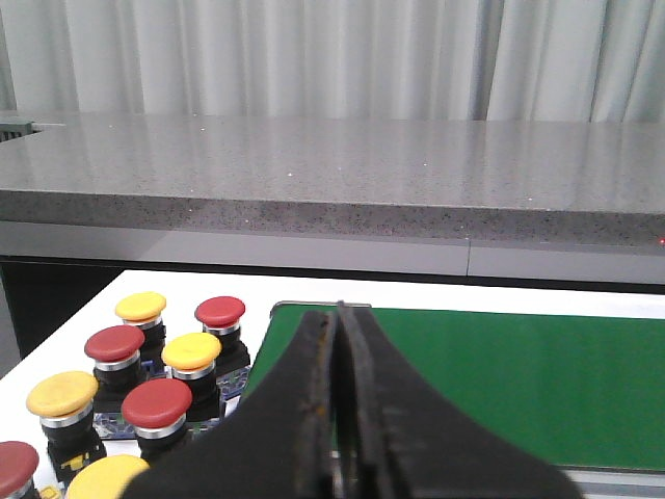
Input: How far is the spot at 542,205 away from the green belt near 519,374? [centimetres]
Output: Roughly 28.5cm
Input: How far is the yellow button near 190,352 away from the red button near 220,312? [centimetres]
Output: Roughly 5.3cm
Input: How far is the spot at 58,30 away from the spot at 156,58? [centimetres]
Output: Roughly 23.1cm
Input: How far is the spot at 136,28 away from the spot at 326,87? [centimetres]
Output: Roughly 42.2cm
